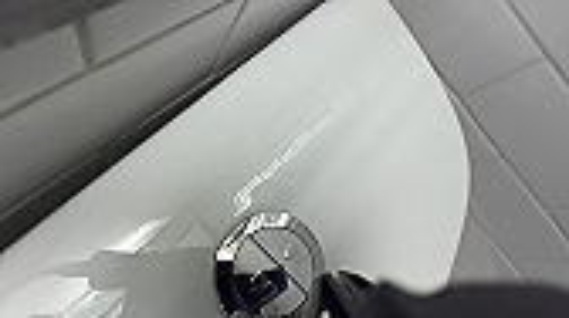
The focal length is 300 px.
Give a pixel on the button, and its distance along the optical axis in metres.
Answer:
(269,268), 0.146 metres

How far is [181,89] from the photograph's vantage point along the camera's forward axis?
0.581 feet

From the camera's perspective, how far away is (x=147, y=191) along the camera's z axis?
135mm

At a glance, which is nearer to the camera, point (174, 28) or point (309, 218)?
point (174, 28)

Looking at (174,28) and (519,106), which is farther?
(519,106)

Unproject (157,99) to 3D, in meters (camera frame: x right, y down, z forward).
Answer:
(-0.067, -0.037, 0.164)

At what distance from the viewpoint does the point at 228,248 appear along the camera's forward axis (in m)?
0.141

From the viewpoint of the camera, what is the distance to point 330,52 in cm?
19.9

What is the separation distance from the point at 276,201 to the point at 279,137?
0.117 ft

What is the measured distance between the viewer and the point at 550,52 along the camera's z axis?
9.09 inches

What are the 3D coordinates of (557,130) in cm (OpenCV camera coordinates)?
(23.9, -3.2, 26.0)

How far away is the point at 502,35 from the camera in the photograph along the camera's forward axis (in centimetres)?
24.3

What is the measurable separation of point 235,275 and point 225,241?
1.6 cm

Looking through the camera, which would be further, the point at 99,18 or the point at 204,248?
the point at 204,248

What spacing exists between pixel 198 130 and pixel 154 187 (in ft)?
0.116

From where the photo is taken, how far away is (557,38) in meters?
0.224

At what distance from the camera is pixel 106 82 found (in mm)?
112

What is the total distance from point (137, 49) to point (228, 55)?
0.288 feet
